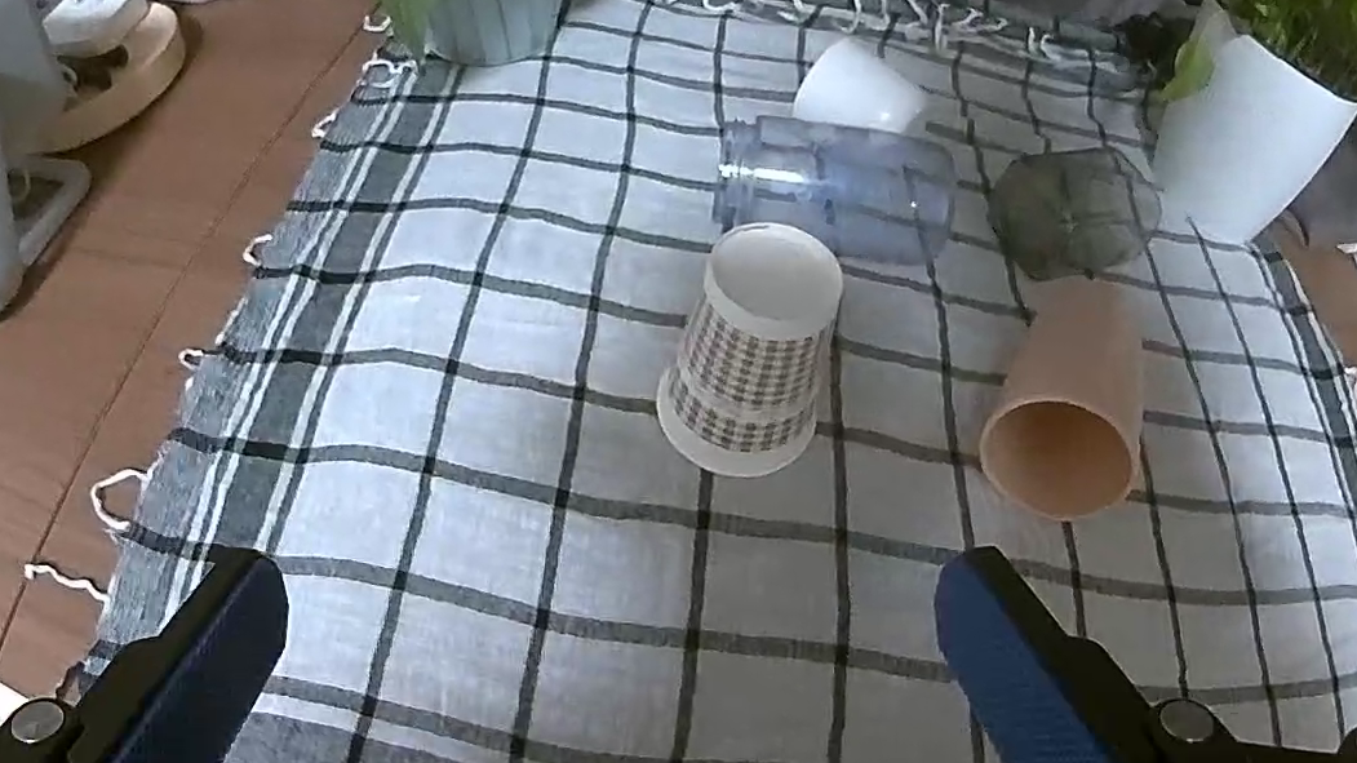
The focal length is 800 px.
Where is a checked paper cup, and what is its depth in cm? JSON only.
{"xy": [737, 393], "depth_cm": 30.3}
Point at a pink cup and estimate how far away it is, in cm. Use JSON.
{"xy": [1060, 434], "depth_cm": 32.8}
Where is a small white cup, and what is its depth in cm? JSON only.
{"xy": [852, 91], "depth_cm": 43.1}
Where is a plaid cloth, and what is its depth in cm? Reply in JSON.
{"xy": [580, 668], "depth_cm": 28.3}
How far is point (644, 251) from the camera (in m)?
0.417
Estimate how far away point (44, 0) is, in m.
0.612
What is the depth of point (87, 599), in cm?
28.5
